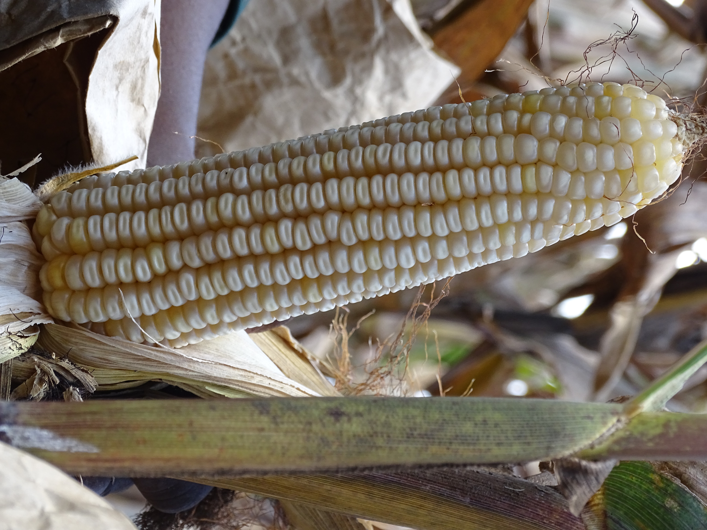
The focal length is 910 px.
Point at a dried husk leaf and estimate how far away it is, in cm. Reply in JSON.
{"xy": [182, 364], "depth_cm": 25.0}
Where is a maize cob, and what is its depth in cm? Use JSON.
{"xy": [349, 211], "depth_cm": 24.1}
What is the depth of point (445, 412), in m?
0.198
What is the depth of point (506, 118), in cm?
23.2
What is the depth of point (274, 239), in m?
0.242
